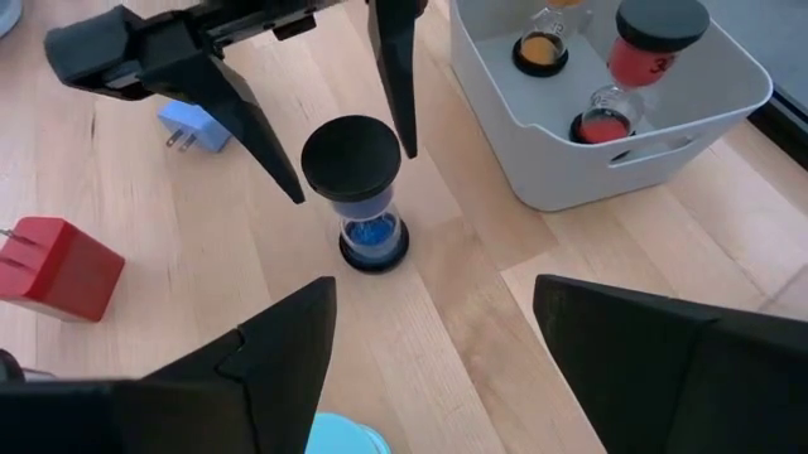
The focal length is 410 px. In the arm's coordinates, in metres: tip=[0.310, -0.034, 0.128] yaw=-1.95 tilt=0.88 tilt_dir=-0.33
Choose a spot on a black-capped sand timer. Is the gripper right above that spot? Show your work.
Black-capped sand timer: pixel (357, 208)
Going straight down, the gripper lands at: (435, 384)
Offset right in the image ≈ -0.035 m
Offset up in the image ≈ 0.064 m
Image right, in the arm's axes = (cos(yaw), sin(yaw)) = (cos(-1.95), sin(-1.95)) = (-0.370, -0.929)
Image up, in the arm's axes = (-sin(yaw), cos(yaw)) = (0.929, -0.370)
Move = offset right * image right + offset up * image up = -0.035 * (-0.370, -0.929) + 0.064 * (0.929, -0.370) = (0.072, 0.009) m
Target = tip + move = (0.310, -0.034) + (0.072, 0.009) = (0.382, -0.025) m
Distance to move = sqrt(0.072^2 + 0.009^2) = 0.073 m
Lined up (within 0.02 m)? 0.073 >= 0.02, so no
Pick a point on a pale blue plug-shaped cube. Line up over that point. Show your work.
Pale blue plug-shaped cube: pixel (190, 126)
Going straight down, the gripper lands at: (435, 384)
Offset right in the image ≈ -0.173 m
Offset up in the image ≈ 0.172 m
Image right, in the arm's axes = (cos(yaw), sin(yaw)) = (cos(-1.95), sin(-1.95)) = (-0.370, -0.929)
Image up, in the arm's axes = (-sin(yaw), cos(yaw)) = (0.929, -0.370)
Move = offset right * image right + offset up * image up = -0.173 * (-0.370, -0.929) + 0.172 * (0.929, -0.370) = (0.224, 0.097) m
Target = tip + move = (0.310, -0.034) + (0.224, 0.097) = (0.534, 0.063) m
Distance to move = sqrt(0.224^2 + 0.097^2) = 0.244 m
Lined up before the move (within 0.02 m)? 0.244 >= 0.02, so no
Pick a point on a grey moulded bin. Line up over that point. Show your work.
Grey moulded bin: pixel (557, 164)
Going straight down, the gripper lands at: (435, 384)
Offset right in the image ≈ 0.071 m
Offset up in the image ≈ 0.108 m
Image right, in the arm's axes = (cos(yaw), sin(yaw)) = (cos(-1.95), sin(-1.95)) = (-0.370, -0.929)
Image up, in the arm's axes = (-sin(yaw), cos(yaw)) = (0.929, -0.370)
Move = offset right * image right + offset up * image up = 0.071 * (-0.370, -0.929) + 0.108 * (0.929, -0.370) = (0.074, -0.106) m
Target = tip + move = (0.310, -0.034) + (0.074, -0.106) = (0.384, -0.140) m
Distance to move = sqrt(0.074^2 + (-0.106)^2) = 0.129 m
Lined up before the move (within 0.02 m)? 0.129 >= 0.02, so no
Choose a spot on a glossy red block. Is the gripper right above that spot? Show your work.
Glossy red block: pixel (58, 265)
Going straight down, the gripper lands at: (435, 384)
Offset right in the image ≈ -0.207 m
Offset up in the image ≈ 0.054 m
Image right, in the arm's axes = (cos(yaw), sin(yaw)) = (cos(-1.95), sin(-1.95)) = (-0.370, -0.929)
Image up, in the arm's axes = (-sin(yaw), cos(yaw)) = (0.929, -0.370)
Move = offset right * image right + offset up * image up = -0.207 * (-0.370, -0.929) + 0.054 * (0.929, -0.370) = (0.127, 0.172) m
Target = tip + move = (0.310, -0.034) + (0.127, 0.172) = (0.437, 0.138) m
Distance to move = sqrt(0.127^2 + 0.172^2) = 0.214 m
Lined up (within 0.02 m)? 0.214 >= 0.02, so no
